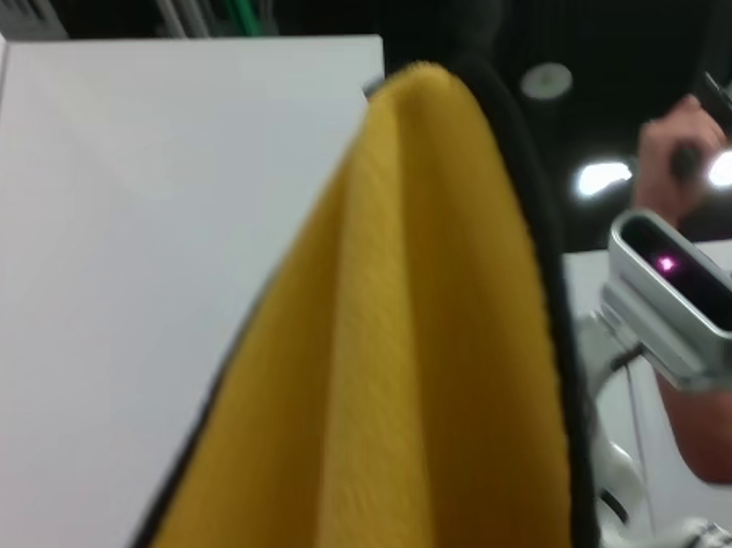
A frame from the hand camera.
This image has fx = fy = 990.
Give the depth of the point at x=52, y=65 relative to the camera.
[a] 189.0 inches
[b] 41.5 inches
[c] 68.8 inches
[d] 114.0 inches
b

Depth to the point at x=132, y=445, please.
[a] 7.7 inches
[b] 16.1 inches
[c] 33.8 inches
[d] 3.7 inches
c

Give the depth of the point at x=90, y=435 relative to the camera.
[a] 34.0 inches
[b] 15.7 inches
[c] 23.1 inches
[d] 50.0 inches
a

